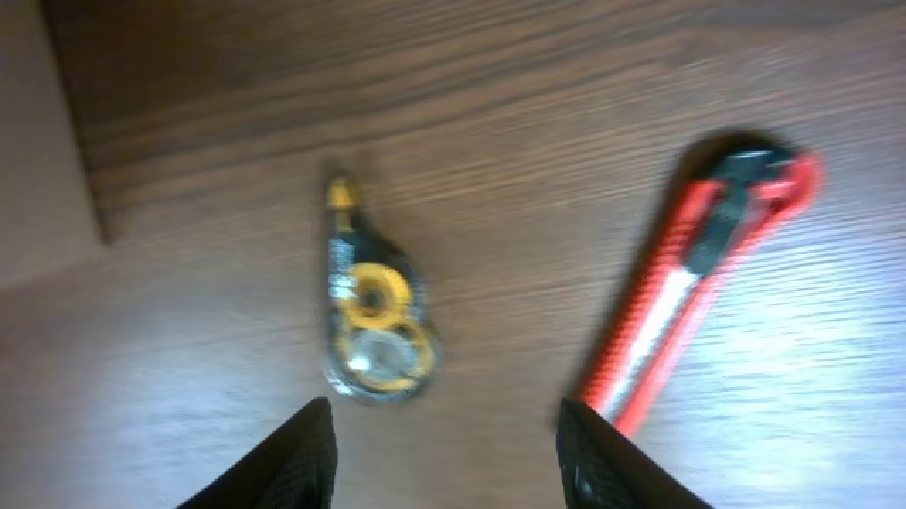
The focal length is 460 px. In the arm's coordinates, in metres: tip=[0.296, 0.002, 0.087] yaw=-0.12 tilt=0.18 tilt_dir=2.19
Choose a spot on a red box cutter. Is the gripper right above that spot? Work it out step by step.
Red box cutter: at (756, 190)
Going straight down, the gripper lands at: (479, 269)
Offset right in the picture ≈ 0.093 m
Offset up in the picture ≈ 0.036 m
Picture right, in the arm's axes = (cos(yaw), sin(yaw)) = (cos(-0.12), sin(-0.12)) = (0.993, -0.120)
Picture up, in the arm's axes = (-sin(yaw), cos(yaw)) = (0.120, 0.993)
Move = offset right * picture right + offset up * picture up = 0.093 * (0.993, -0.120) + 0.036 * (0.120, 0.993) = (0.097, 0.025) m
Target = tip + move = (0.296, 0.002) + (0.097, 0.025) = (0.393, 0.027) m
Length of the move = sqrt(0.097^2 + 0.025^2) = 0.100 m
Lined up (within 0.02 m)? 0.100 >= 0.02, so no
